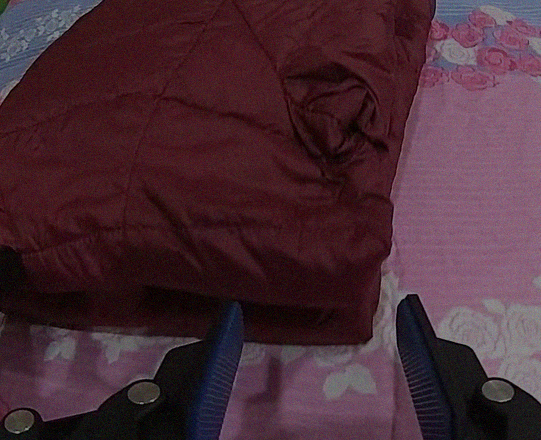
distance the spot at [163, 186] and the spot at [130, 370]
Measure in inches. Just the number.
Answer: 3.8
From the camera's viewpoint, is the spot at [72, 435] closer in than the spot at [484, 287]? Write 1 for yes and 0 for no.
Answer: 1
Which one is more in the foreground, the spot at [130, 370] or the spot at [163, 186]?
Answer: spot at [163, 186]
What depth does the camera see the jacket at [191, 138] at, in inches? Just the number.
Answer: 6.5
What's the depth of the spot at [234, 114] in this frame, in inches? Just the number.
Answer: 6.8
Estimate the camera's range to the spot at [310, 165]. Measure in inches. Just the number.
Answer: 6.3
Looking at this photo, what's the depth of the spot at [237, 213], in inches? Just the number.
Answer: 5.7
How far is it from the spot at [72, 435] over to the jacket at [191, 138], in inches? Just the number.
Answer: 4.7
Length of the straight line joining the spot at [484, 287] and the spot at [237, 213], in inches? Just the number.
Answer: 4.7
